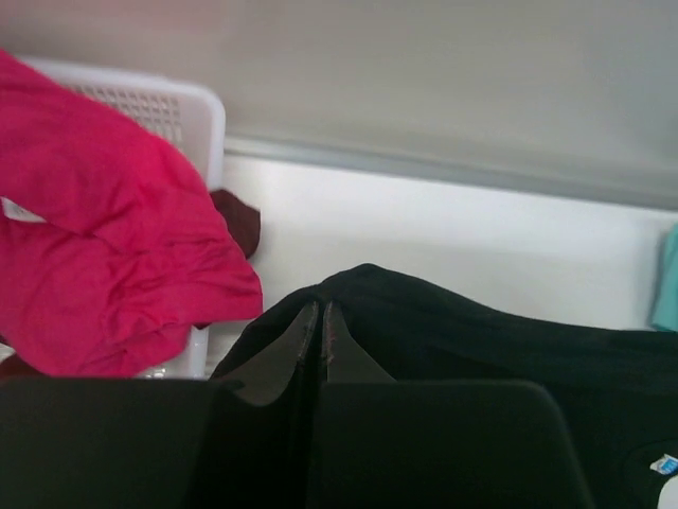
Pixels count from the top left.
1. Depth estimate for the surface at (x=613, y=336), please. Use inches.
It's about 9.8 in away.
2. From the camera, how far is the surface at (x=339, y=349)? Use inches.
It's about 3.8 in away.
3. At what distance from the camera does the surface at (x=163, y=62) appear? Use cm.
Estimated at 42.6 cm.
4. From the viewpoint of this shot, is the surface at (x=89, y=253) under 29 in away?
Yes.
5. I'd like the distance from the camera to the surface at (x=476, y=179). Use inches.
Roughly 24.4 in.
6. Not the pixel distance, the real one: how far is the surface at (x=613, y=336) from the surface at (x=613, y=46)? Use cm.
About 31.2 cm.
